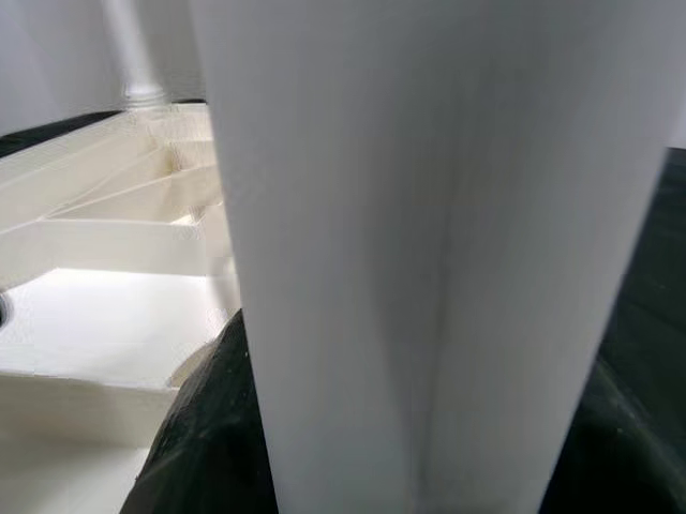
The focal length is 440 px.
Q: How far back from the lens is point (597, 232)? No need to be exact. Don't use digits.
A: fifty-four millimetres
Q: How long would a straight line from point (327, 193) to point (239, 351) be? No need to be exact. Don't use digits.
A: twenty-seven millimetres
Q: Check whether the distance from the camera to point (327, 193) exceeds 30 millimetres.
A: yes
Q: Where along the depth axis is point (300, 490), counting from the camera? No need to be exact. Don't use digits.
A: sixty-one millimetres
